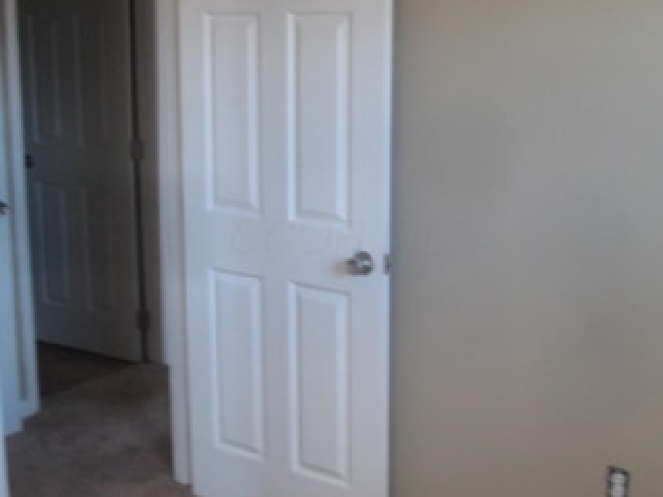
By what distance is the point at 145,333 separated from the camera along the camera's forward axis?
15.8 ft

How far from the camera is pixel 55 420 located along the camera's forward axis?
410cm

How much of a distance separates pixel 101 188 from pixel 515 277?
106 inches

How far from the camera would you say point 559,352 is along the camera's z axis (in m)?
2.62

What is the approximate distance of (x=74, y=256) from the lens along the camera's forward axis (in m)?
4.92

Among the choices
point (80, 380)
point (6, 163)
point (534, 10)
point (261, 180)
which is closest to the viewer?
point (534, 10)

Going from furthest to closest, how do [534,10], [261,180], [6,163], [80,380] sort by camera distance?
[80,380], [6,163], [261,180], [534,10]

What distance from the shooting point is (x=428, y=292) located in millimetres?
2836

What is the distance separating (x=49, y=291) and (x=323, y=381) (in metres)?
2.55

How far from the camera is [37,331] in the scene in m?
5.15

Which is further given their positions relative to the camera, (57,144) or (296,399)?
(57,144)

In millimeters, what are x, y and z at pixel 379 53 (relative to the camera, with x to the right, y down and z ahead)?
(136, -546, 2668)

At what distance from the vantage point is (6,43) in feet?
12.5

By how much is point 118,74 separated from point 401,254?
2.27m

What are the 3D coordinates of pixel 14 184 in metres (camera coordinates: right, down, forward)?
(-1.30, -0.26, 3.95)

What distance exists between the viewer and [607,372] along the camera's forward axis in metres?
2.55

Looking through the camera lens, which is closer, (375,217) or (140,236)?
(375,217)

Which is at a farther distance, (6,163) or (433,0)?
(6,163)

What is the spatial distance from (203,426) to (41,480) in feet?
2.26

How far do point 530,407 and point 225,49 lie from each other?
1419mm

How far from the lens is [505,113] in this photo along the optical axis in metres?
2.60

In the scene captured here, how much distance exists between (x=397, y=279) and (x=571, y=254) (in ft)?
1.83

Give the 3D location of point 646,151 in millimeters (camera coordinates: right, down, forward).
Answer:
(797, -245, 2402)
